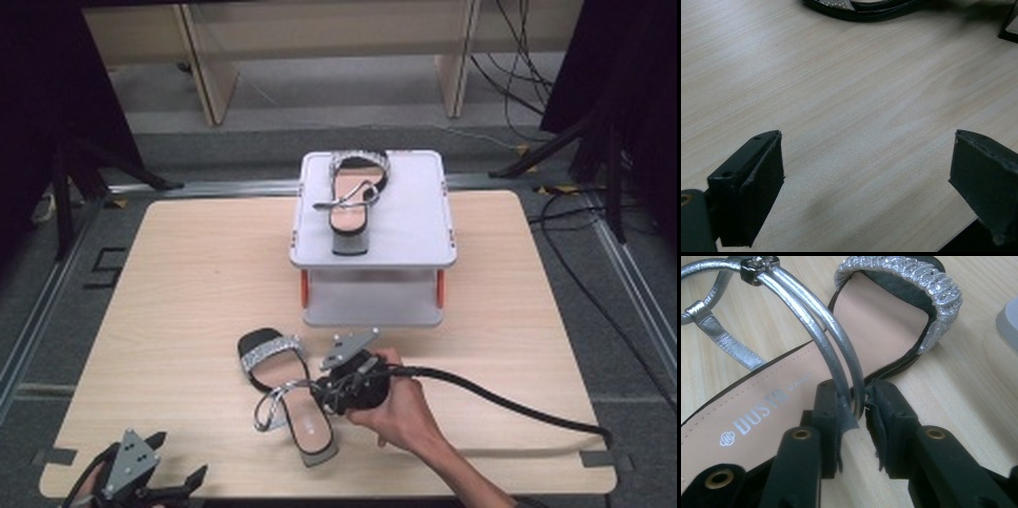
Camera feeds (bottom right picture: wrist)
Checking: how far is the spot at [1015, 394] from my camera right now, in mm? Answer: Roughly 165 mm
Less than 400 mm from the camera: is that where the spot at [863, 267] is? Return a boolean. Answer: True
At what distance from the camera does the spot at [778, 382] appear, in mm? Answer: Roughly 127 mm
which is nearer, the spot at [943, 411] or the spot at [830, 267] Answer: The spot at [943, 411]
